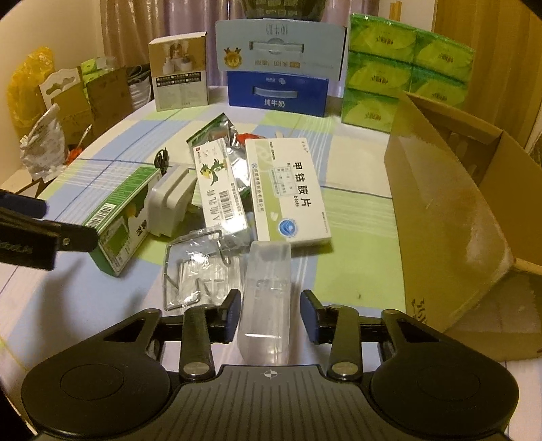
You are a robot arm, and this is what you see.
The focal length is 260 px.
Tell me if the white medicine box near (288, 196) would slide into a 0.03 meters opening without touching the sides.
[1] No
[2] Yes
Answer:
1
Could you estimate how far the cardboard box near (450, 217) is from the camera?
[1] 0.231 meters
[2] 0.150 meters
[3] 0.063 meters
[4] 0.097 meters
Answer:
2
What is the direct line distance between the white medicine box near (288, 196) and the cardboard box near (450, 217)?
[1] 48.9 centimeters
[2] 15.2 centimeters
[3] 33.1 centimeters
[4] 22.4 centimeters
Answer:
2
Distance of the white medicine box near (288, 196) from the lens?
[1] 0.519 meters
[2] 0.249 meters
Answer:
2
